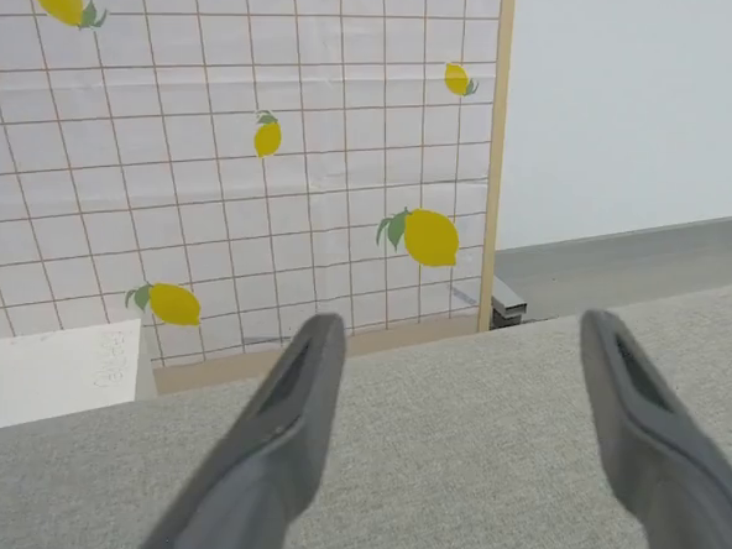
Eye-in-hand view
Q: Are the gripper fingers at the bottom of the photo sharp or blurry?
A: Blurry
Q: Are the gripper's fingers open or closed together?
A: The gripper's fingers are open, with a wide gap between them.
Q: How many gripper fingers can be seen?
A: Two
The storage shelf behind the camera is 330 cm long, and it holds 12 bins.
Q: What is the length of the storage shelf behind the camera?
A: The storage shelf is 330 cm long.
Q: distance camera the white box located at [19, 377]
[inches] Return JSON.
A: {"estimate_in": 24.7}
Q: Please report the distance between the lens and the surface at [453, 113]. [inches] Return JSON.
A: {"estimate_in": 27.6}
